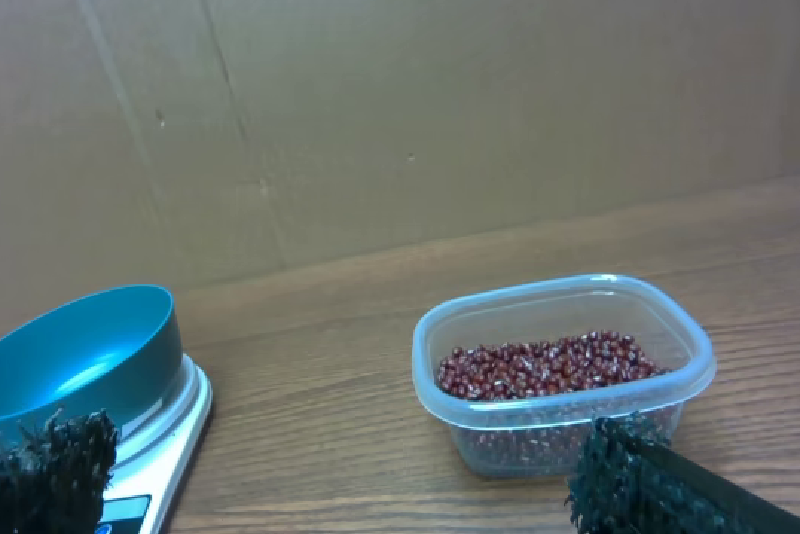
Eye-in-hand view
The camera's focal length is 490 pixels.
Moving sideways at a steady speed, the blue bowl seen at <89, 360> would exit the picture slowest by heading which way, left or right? right
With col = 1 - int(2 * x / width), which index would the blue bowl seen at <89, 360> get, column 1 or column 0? column 1
